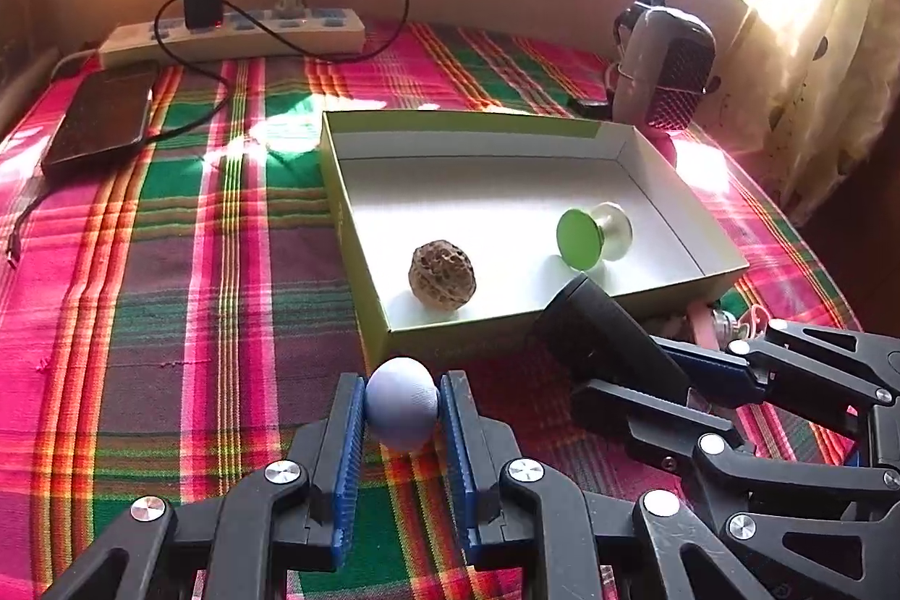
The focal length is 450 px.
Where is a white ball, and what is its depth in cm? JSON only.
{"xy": [402, 410], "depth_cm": 10.8}
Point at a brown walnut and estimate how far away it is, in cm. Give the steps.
Position in the image: (442, 276)
Edges: (427, 242), (454, 310)
Size in the image = sqrt((454 - 427)^2 + (310 - 242)^2) = 73 px
Actual size: about 3.1 cm
Distance = focal length * actual size / size in the image = 450 * 3.1 / 73 = 19.1 cm
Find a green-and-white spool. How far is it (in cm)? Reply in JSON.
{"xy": [592, 231], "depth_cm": 21.3}
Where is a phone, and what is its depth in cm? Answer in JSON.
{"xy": [100, 124], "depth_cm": 24.2}
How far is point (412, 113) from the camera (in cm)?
25.0
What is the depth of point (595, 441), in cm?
16.9
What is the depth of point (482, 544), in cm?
6.5
